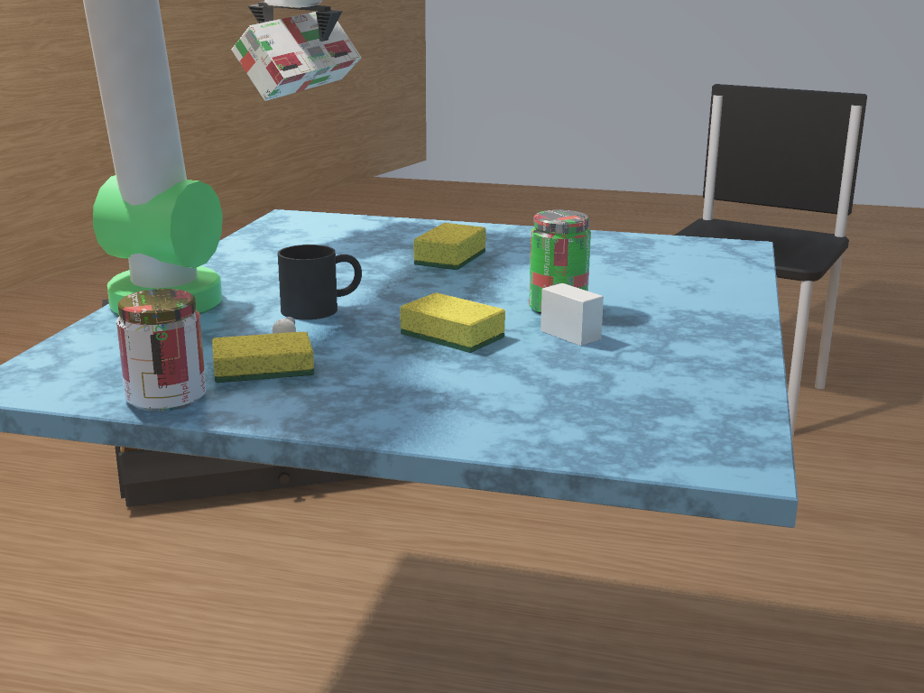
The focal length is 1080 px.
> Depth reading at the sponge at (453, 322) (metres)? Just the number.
1.27
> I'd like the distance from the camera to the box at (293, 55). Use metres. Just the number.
1.59
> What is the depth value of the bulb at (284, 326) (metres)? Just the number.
1.28
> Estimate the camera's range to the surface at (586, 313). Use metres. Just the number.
1.28
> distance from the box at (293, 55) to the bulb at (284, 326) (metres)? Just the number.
0.51
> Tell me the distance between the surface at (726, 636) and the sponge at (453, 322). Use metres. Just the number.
1.09
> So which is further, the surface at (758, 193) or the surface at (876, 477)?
surface at (758, 193)
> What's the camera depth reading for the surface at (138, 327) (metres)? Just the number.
1.07
